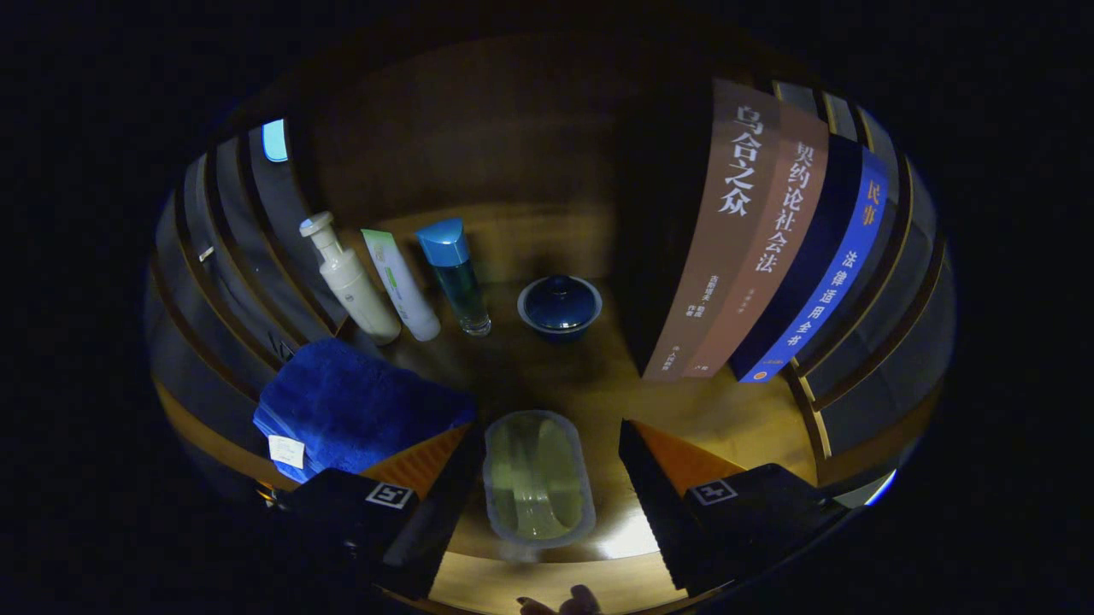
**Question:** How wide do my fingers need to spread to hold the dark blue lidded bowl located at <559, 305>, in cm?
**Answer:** 7.5

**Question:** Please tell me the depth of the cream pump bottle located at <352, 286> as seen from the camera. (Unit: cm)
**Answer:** 21.7

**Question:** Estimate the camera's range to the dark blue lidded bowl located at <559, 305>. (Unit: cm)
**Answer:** 23.7

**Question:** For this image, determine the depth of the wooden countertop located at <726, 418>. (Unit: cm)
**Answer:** 19.8

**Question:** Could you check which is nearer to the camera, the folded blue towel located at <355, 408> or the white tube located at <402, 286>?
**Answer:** folded blue towel

